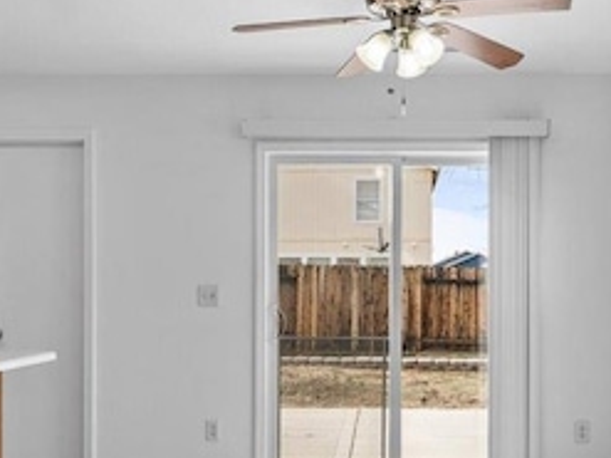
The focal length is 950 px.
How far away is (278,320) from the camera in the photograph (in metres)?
5.45

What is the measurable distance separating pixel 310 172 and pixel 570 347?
1788 millimetres

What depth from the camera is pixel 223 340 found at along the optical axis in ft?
17.8

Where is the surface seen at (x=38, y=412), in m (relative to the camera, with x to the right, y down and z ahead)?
(-1.54, 1.07, 5.58)

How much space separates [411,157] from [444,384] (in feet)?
4.36

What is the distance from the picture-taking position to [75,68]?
17.8 feet

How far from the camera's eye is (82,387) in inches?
218

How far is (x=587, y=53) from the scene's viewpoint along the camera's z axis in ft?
16.0

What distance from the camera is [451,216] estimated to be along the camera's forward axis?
18.1ft

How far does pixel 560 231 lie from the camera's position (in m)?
5.30

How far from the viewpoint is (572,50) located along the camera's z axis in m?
4.85

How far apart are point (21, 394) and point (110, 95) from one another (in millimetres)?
1794

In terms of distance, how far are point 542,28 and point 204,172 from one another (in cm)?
206

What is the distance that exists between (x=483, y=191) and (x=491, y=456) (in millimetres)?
1519

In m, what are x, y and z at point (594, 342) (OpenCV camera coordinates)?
(1.64, 0.64, 5.24)

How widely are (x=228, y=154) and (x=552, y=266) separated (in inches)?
76.2

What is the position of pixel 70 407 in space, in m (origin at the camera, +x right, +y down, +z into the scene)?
(-1.36, 1.04, 5.55)

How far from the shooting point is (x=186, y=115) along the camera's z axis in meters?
5.54
